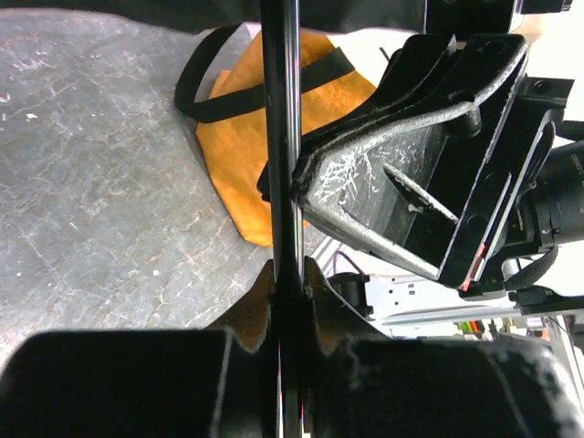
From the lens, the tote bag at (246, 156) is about 50.6 cm away.
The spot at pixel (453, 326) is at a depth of 86.6 cm.
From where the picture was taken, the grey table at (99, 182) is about 39.1 cm away.
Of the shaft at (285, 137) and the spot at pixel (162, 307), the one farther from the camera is the spot at pixel (162, 307).
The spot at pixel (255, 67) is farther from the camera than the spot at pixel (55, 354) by 41.1 cm.
